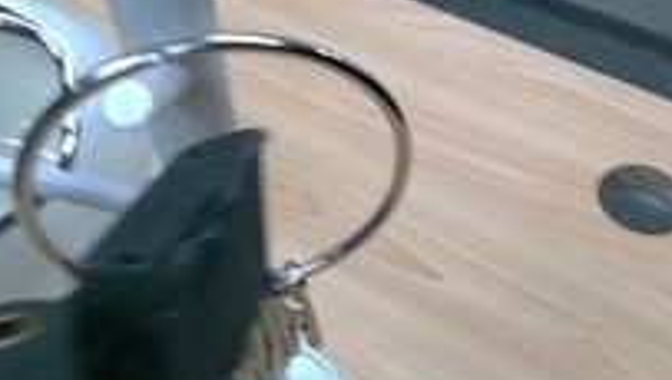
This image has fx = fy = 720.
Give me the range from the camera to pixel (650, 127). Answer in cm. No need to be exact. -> 40 centimetres
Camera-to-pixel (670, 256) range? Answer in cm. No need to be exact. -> 34 centimetres
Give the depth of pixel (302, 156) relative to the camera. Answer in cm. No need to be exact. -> 40 centimetres
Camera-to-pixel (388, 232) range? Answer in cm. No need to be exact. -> 36 centimetres
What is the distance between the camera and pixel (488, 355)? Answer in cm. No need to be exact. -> 31 centimetres
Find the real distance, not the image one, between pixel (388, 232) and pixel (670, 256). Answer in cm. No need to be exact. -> 14 centimetres
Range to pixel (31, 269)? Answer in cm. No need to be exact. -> 28 centimetres
